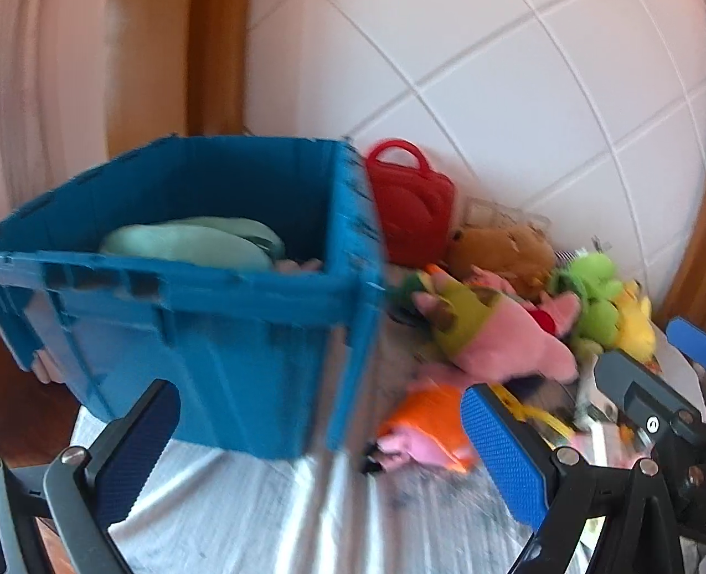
What's the distance to pixel (258, 326) from the camera position, in cm? Answer: 23.3 centimeters
distance camera pixel (532, 93)
Answer in cm. Answer: 68.4 centimeters
Say how far pixel (549, 402) is from pixel (251, 27). Answer in cm. Answer: 108.6 centimeters
What's the distance to pixel (339, 4) from the camera position, in cm? Answer: 63.3 centimeters
